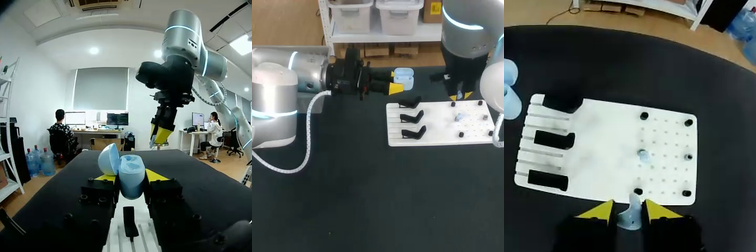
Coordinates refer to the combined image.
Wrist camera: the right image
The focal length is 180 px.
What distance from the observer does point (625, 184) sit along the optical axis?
10.02 inches

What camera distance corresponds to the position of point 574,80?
30.3 centimetres

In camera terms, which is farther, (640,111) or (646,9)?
(646,9)

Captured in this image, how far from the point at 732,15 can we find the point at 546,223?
6.502 ft

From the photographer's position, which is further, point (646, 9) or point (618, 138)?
point (646, 9)

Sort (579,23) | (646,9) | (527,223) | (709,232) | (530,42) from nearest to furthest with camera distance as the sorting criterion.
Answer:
1. (527,223)
2. (709,232)
3. (530,42)
4. (579,23)
5. (646,9)

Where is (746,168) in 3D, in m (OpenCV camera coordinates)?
(0.238, 0.083, 0.297)

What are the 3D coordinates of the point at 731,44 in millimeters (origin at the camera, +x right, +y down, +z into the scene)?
(1055, -884, 1501)

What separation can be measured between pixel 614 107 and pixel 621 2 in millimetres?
1460

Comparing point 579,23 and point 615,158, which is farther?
point 579,23

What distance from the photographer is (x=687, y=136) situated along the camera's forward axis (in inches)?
11.53

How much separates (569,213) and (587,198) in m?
0.039

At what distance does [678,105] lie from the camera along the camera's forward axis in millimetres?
316

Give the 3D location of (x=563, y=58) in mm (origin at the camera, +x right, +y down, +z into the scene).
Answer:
(-131, -134, 315)

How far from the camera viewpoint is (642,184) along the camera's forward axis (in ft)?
0.846

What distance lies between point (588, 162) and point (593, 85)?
5.33 inches

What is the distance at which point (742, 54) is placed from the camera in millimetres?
1484

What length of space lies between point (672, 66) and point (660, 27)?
1327mm

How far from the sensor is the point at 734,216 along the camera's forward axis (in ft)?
0.863

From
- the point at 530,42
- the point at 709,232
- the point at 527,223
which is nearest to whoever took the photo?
the point at 527,223

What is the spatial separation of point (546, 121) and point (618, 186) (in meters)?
0.155

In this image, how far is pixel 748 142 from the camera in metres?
0.316

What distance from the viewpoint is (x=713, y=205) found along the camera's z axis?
266mm
